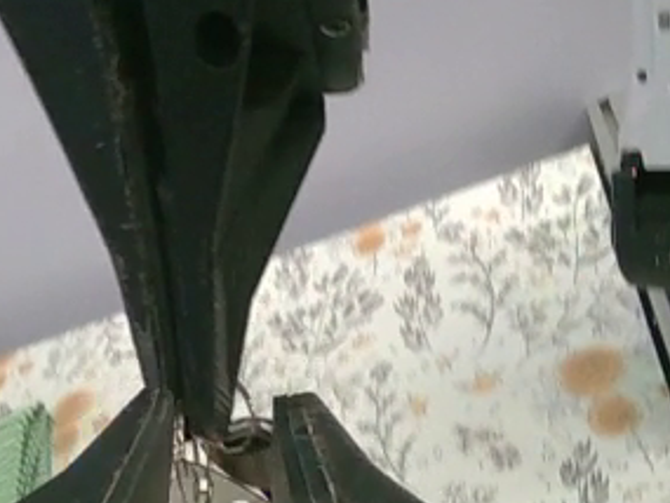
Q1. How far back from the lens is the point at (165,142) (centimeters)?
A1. Approx. 15.2 cm

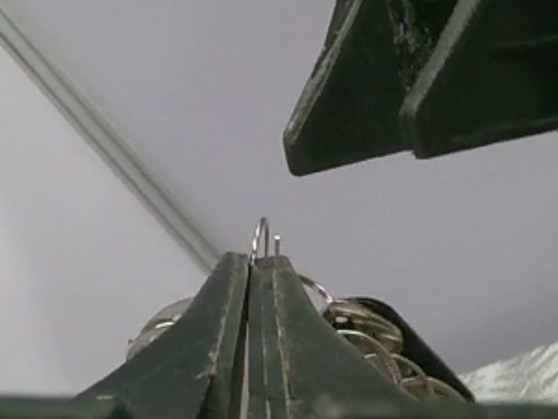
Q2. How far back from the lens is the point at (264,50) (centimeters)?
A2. Approx. 85.5 cm

